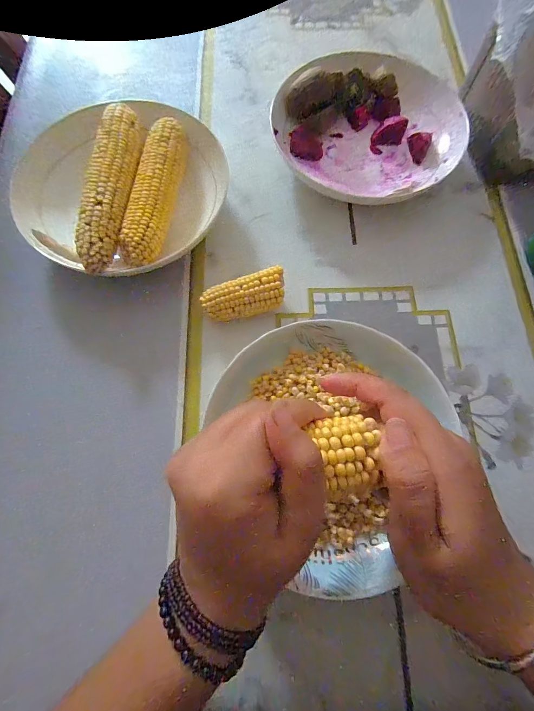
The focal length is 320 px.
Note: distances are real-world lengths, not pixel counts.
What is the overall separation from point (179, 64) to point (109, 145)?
21.9 centimetres

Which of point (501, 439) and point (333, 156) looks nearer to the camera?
point (501, 439)

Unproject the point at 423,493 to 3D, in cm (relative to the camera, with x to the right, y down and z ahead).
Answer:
(7.2, 6.4, 14.8)

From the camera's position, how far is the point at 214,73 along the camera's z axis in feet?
1.35

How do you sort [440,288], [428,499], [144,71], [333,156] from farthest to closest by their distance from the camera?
[144,71], [333,156], [440,288], [428,499]

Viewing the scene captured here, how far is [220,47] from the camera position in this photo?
427 millimetres

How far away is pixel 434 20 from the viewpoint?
0.44 metres

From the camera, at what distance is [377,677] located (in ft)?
0.81

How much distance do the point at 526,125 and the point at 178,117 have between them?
13.18 inches

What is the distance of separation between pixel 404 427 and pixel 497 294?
10.11 inches

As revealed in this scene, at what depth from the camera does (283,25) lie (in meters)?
0.45

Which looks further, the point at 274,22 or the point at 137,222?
the point at 274,22

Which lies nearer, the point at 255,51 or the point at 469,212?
the point at 469,212

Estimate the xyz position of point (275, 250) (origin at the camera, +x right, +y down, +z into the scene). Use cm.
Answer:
(0.9, -11.2, 34.2)

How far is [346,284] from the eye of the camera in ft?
1.08

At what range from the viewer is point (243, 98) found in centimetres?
40.2

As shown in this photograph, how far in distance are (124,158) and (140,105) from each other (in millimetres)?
81

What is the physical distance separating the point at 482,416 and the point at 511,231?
21.0 centimetres

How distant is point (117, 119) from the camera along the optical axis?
1.040 feet

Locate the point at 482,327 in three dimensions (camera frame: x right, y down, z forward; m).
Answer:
(0.215, -0.028, 0.320)

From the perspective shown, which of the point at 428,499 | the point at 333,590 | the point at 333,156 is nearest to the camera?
the point at 428,499

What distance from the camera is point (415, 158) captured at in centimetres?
36.0

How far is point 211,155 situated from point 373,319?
24.9 centimetres
